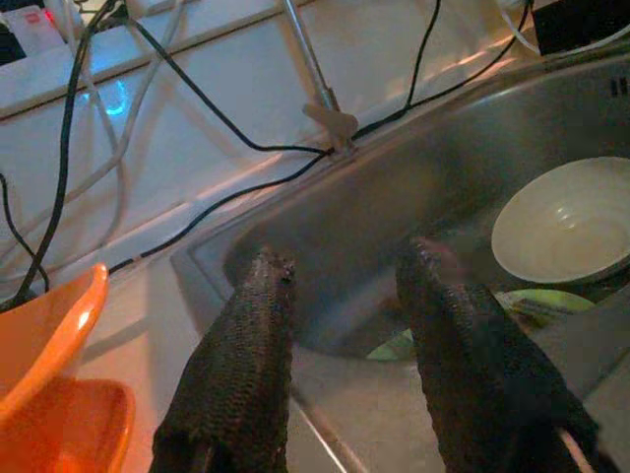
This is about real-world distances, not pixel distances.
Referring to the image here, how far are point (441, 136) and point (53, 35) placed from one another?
1.608 ft

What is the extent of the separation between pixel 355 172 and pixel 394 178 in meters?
0.058

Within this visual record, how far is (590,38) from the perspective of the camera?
510 millimetres

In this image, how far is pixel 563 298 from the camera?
39.4 cm

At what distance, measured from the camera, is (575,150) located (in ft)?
1.649

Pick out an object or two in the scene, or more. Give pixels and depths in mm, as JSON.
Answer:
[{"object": "white bowl", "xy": [561, 222], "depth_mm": 462}]

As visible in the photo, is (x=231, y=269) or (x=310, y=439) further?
(x=231, y=269)

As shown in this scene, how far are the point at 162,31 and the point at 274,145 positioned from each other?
0.608 feet

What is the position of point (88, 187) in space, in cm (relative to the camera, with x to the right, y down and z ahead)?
(-24.7, -5.9, 43.0)

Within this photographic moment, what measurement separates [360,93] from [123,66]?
32.3cm

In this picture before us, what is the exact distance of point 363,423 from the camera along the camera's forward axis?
13.7 cm

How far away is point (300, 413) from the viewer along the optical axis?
153 millimetres

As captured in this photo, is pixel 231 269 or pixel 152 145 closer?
pixel 231 269

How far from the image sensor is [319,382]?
0.164 m

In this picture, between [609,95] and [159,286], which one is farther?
[609,95]

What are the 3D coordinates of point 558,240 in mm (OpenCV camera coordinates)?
(278, -2, 459)

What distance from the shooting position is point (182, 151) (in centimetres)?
50.3

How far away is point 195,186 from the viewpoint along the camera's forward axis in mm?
521
